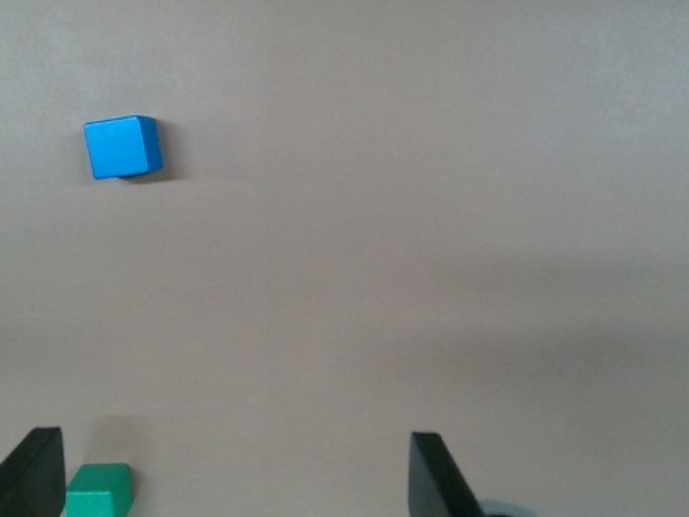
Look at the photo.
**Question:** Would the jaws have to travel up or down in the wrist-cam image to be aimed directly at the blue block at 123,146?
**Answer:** Up.

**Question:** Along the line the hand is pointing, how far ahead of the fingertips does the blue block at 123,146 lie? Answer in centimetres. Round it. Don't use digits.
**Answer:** Thirty-five centimetres.

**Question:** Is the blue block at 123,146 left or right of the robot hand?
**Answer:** Left.

